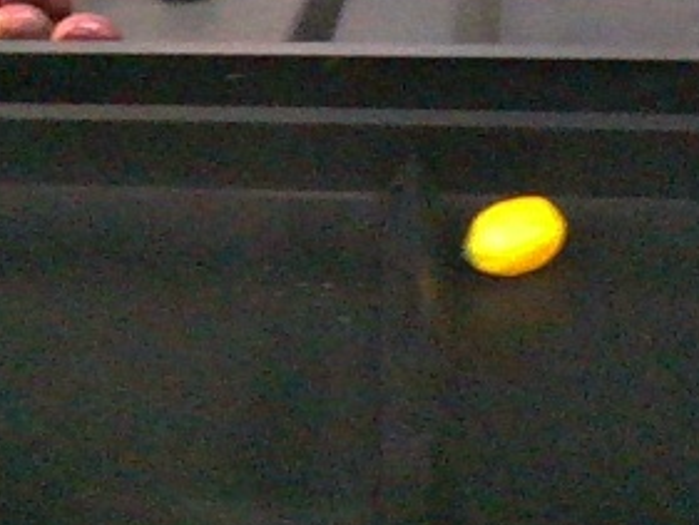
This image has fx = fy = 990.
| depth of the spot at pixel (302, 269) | 78.2 cm. |
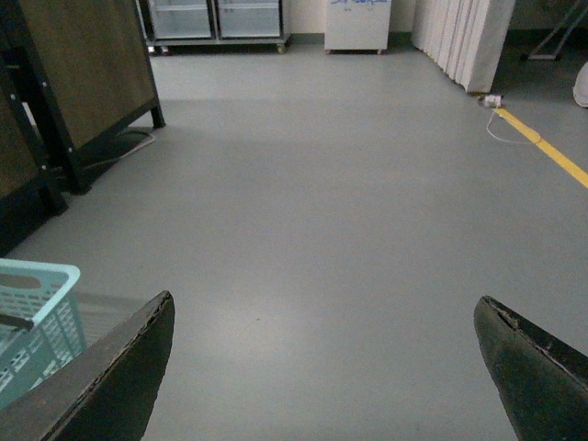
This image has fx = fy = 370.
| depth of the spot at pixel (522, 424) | 8.2 cm. |
